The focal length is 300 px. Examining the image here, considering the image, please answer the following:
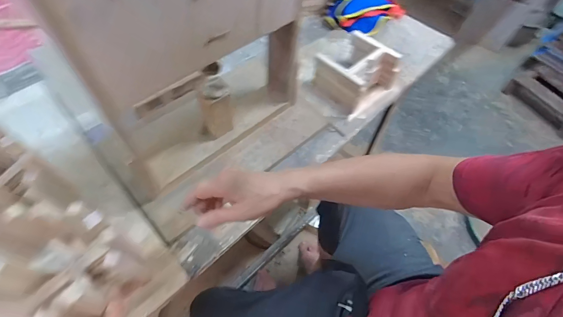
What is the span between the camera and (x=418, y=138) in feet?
4.866

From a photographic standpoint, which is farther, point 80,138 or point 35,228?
point 80,138

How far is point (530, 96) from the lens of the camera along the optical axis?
4.915 ft

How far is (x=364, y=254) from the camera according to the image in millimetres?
625

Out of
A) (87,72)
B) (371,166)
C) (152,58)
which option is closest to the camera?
(87,72)

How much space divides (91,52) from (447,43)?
920mm

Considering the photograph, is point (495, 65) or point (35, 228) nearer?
point (35, 228)

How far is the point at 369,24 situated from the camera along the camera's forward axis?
93.6 centimetres

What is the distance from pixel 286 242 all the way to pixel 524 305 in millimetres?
950

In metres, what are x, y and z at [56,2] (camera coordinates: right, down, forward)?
(-0.216, -0.151, 0.290)

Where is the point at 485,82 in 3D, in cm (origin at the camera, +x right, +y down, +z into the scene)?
(115.5, -42.8, 170.3)

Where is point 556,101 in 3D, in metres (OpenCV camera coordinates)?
(1.335, -0.276, 1.461)

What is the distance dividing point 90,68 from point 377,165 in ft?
1.300

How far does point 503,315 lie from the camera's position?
0.206 meters

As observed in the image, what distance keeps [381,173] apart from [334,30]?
0.619m

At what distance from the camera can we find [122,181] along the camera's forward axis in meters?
0.615

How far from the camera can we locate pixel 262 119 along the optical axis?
0.713 m

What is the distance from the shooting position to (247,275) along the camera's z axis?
1.022 meters

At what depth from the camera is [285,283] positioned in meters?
1.150

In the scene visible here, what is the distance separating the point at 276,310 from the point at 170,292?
0.222 m

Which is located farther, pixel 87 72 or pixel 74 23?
pixel 87 72

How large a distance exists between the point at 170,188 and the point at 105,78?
29.8cm

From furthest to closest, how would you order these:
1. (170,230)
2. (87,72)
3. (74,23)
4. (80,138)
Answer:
(80,138)
(170,230)
(87,72)
(74,23)
